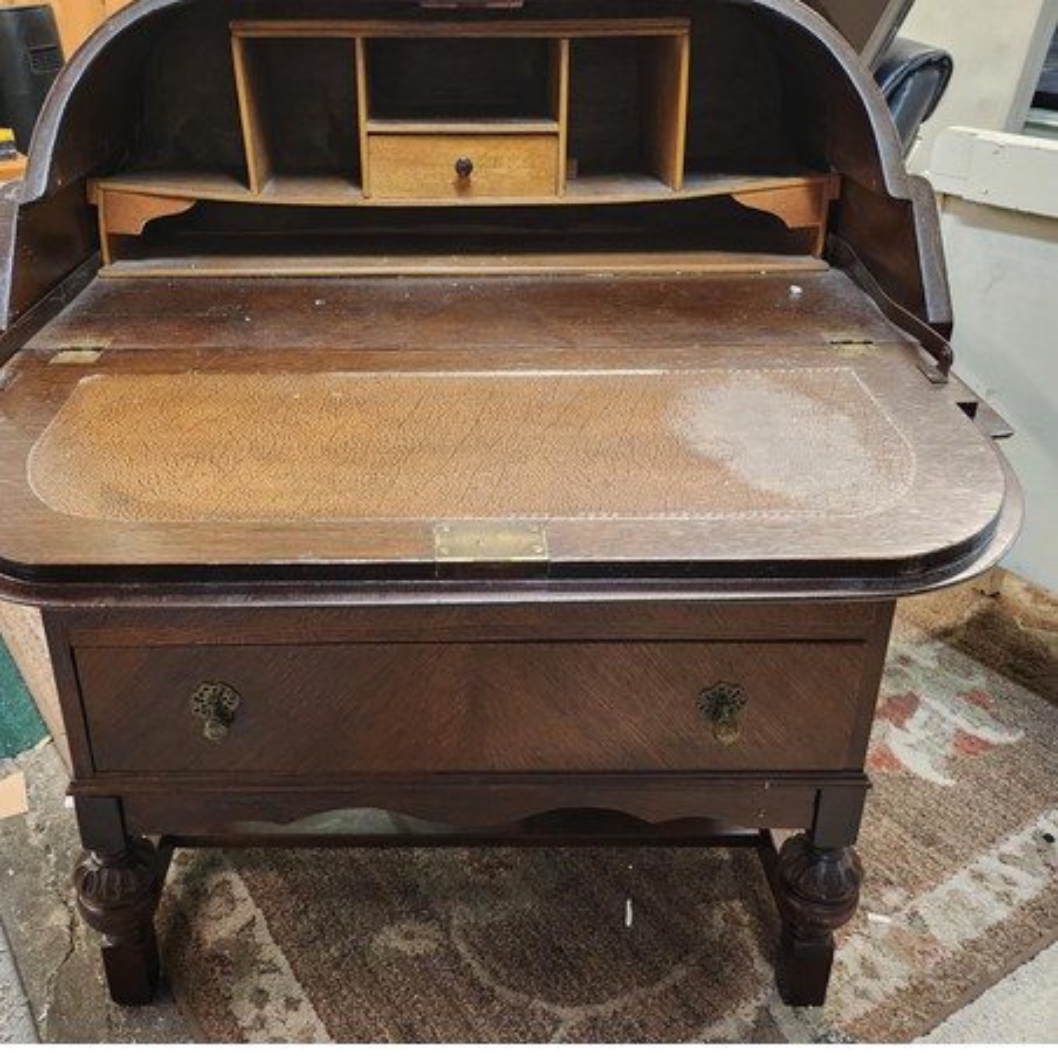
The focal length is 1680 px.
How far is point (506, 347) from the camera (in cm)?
144.6
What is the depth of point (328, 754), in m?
1.34
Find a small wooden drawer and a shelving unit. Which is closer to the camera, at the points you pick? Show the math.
Small wooden drawer: at (476, 705), depth ~ 132.0 cm
Shelving unit: at (457, 125), depth ~ 154.7 cm
Comparison: 132.0 < 154.7
Closer: small wooden drawer
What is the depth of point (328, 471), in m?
1.25
